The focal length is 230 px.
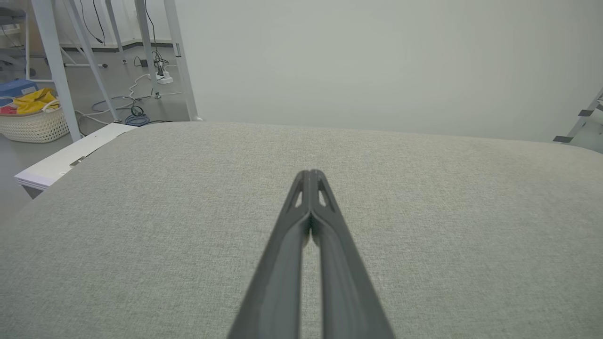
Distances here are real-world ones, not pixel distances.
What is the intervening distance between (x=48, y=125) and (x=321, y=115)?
3.969ft

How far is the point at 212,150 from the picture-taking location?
36.5 cm

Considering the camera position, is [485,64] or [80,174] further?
[485,64]

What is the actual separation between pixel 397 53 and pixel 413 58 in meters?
0.044

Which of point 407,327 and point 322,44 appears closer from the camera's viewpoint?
point 407,327

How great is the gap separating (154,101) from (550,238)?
1782 millimetres

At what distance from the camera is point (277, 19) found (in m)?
0.553

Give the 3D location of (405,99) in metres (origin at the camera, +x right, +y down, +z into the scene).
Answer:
(0.299, -0.177, 0.646)

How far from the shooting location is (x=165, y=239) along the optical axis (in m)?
0.234

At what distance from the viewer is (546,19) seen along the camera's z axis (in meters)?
0.503

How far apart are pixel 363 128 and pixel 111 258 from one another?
654mm

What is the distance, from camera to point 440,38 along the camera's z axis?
1.803ft

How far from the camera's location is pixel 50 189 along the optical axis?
0.302 metres

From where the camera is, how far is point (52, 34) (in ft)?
2.372

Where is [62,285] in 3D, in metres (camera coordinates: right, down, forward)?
(-0.211, 0.111, 0.191)

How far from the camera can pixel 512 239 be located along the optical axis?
24.7 cm

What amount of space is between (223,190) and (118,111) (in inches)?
55.84

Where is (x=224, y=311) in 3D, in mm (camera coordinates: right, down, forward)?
(-61, 123, 185)

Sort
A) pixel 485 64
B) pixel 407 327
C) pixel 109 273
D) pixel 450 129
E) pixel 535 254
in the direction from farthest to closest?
pixel 450 129, pixel 485 64, pixel 535 254, pixel 109 273, pixel 407 327

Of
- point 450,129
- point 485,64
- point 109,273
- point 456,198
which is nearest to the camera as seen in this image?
point 109,273

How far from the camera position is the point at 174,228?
0.802 ft

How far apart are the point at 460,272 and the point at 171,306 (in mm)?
265

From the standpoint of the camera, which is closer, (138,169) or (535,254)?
(535,254)
